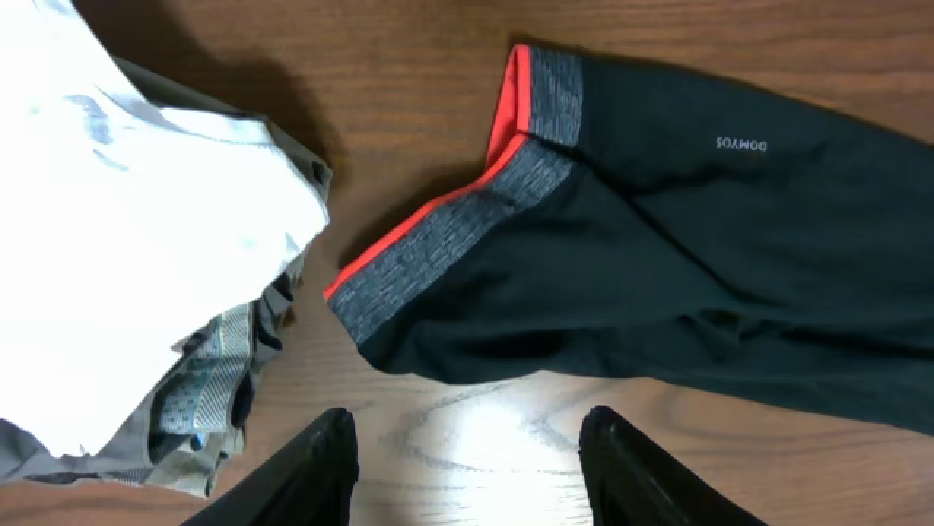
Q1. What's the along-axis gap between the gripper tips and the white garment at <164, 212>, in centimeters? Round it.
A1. ~16 centimeters

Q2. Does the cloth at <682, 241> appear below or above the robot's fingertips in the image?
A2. above

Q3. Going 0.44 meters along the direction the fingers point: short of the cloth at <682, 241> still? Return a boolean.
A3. false

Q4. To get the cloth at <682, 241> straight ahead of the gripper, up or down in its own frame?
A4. down

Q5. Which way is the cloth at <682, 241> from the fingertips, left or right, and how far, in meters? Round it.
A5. 0.15 meters to the right

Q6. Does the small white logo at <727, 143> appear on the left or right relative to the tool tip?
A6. right

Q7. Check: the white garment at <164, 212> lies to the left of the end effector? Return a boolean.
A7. true

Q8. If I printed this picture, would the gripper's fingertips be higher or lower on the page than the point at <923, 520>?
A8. higher

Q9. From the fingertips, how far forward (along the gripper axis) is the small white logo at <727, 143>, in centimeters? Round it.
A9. ~29 centimeters

